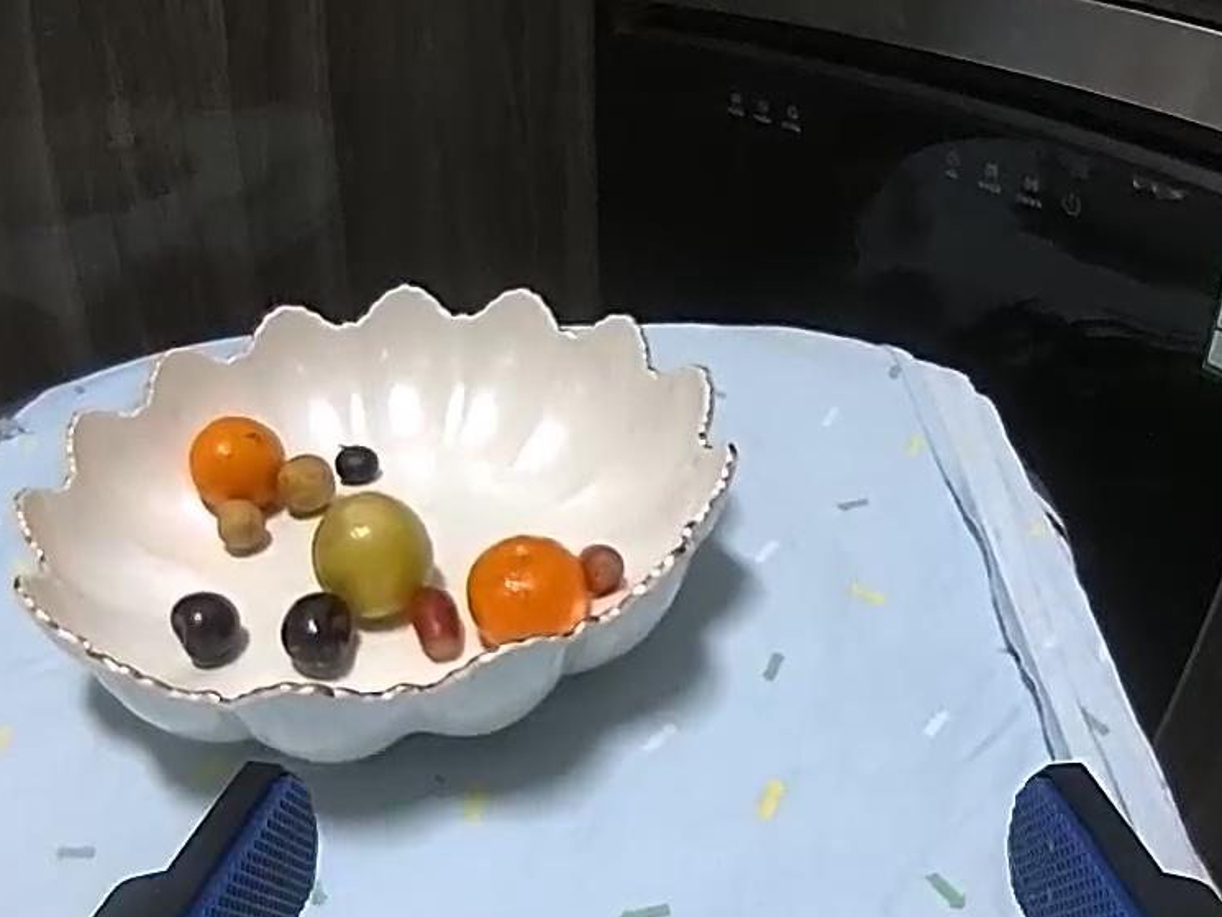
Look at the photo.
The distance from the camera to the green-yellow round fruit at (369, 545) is 36.6 cm.
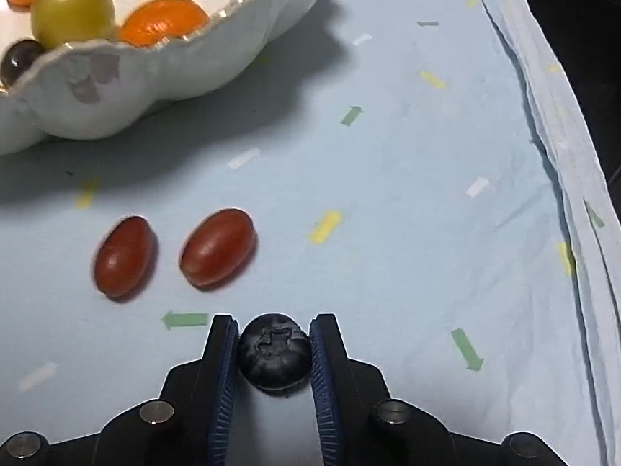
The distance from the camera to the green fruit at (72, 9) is 19.3 cm.
